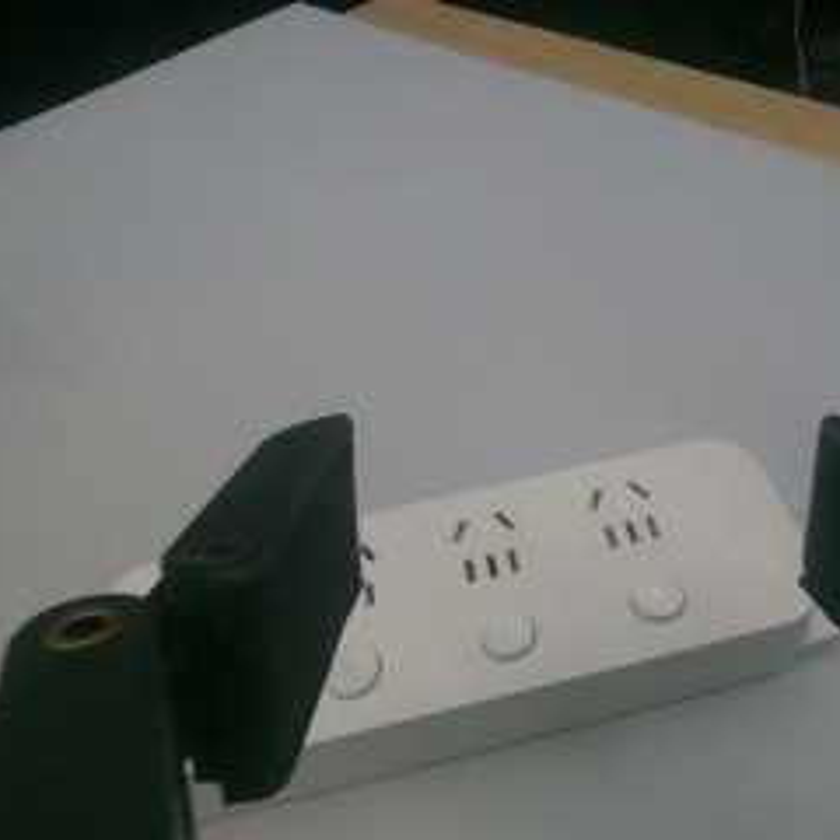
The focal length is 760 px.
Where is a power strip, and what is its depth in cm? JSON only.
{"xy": [579, 596], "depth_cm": 20.7}
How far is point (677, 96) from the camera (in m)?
0.48
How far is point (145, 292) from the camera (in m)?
0.37
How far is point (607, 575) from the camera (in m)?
0.21
